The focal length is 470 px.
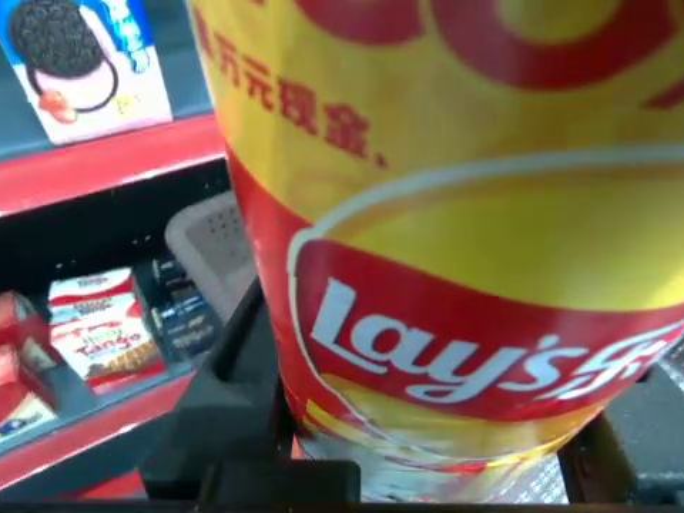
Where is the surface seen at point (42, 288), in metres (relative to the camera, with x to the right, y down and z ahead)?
(-0.435, 0.047, 0.715)

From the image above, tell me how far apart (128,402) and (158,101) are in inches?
18.81

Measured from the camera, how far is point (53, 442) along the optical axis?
650mm

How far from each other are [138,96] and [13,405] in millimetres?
467

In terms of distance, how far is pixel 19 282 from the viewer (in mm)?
694

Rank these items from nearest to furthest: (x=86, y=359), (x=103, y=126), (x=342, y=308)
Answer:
(x=342, y=308), (x=103, y=126), (x=86, y=359)

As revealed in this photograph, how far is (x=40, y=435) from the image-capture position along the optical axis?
2.146 feet

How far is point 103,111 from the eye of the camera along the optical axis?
0.350m

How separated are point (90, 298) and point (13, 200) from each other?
300 mm

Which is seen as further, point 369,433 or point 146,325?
point 146,325

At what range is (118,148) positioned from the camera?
0.363 m

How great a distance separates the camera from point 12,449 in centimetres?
64.5

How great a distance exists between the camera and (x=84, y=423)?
66.0 cm

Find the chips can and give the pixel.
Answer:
(498,257)

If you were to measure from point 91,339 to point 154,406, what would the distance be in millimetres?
139

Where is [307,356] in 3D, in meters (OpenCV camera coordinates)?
(-0.005, 0.014, 0.065)

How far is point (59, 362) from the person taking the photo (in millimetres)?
703

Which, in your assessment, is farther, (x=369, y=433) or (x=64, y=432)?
(x=64, y=432)
